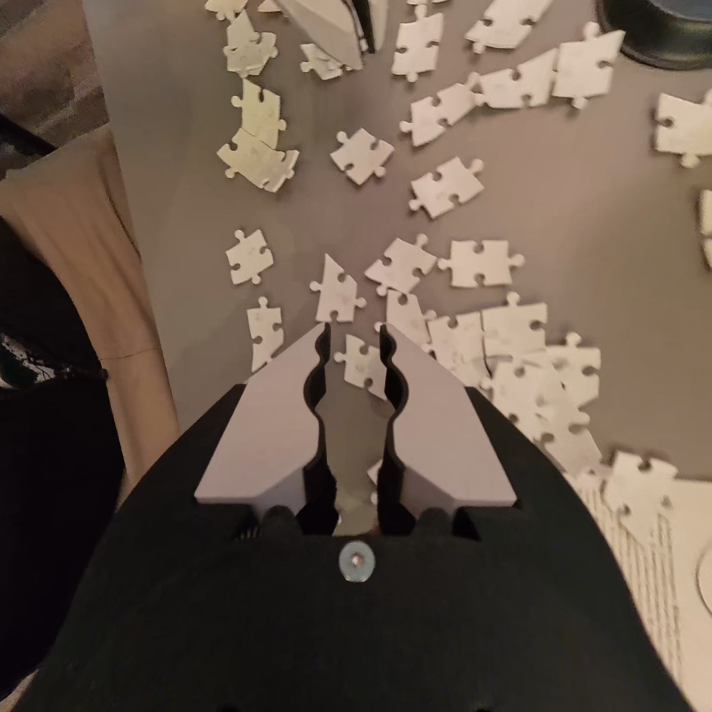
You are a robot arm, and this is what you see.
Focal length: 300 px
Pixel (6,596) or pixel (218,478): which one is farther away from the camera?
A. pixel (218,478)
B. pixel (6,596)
B.
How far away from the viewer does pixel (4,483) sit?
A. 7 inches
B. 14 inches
A.
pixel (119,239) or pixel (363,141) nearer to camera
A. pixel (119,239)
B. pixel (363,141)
B.
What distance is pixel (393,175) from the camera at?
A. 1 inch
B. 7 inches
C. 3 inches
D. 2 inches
B.
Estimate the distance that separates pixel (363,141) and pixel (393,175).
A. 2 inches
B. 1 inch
B.
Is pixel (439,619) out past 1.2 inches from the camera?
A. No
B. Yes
B.
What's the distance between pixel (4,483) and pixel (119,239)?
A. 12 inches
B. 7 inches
B.
